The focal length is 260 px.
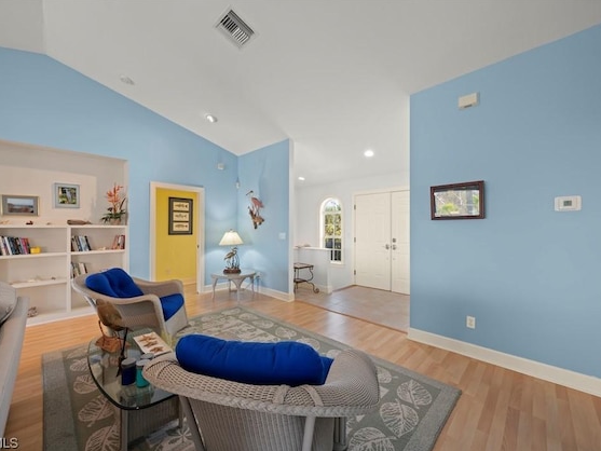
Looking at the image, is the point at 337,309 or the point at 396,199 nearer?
the point at 337,309

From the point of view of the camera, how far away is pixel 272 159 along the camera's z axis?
4651 mm

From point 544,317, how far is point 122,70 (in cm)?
524

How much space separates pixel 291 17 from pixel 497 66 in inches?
74.7

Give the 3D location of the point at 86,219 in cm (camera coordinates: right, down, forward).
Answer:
(-318, -9, 371)

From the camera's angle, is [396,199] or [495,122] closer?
[495,122]

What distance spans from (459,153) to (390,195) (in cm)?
273

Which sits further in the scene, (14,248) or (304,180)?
(304,180)

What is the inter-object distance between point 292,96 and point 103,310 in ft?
9.77

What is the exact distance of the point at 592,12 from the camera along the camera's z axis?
1.97 meters

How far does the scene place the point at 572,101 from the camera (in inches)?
84.2

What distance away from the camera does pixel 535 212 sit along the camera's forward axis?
227 centimetres

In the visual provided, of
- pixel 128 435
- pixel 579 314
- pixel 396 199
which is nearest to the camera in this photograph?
pixel 128 435

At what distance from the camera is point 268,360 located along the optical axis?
850mm

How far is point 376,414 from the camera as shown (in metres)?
1.73

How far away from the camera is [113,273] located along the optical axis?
2675mm

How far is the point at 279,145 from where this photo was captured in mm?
4522

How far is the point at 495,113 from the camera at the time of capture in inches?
96.2

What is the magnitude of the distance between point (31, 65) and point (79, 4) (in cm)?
137

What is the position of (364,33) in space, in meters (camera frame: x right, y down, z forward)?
(0.55, -1.68, 2.31)

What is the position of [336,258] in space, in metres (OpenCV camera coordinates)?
(0.84, 0.80, 6.34)

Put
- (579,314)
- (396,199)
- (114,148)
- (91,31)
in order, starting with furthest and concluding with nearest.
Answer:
(396,199) > (114,148) > (91,31) > (579,314)

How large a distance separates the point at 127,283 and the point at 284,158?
2.93m
